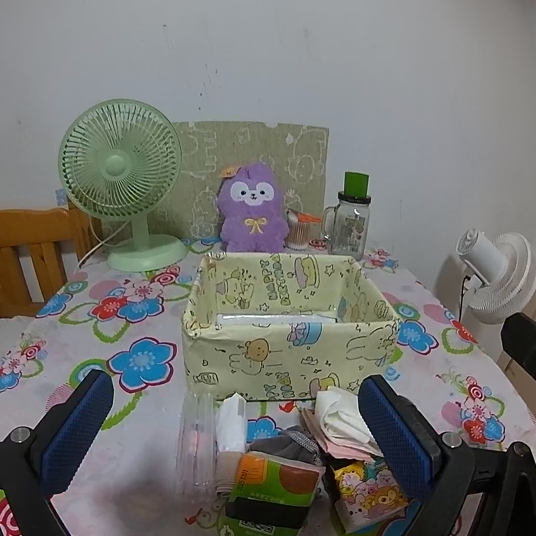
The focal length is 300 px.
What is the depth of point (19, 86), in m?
0.484
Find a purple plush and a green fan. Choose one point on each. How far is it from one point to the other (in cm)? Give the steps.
Purple plush: at (253, 209), depth ~ 57.8 cm
Green fan: at (121, 164), depth ~ 41.6 cm
Gap in the image plane ~ 22.1 cm
Depth gap = 57.8 - 41.6 = 16.2 cm
Straight-line distance = sqrt(gap in the image plane**2 + depth gap**2) = sqrt(22.1**2 + 16.2**2) = 27.4 cm
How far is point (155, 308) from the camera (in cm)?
44.2
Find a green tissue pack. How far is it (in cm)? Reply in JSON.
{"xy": [270, 495], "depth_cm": 15.7}
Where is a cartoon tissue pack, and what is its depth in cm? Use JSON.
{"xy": [366, 486], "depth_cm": 17.3}
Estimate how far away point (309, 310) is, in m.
0.392
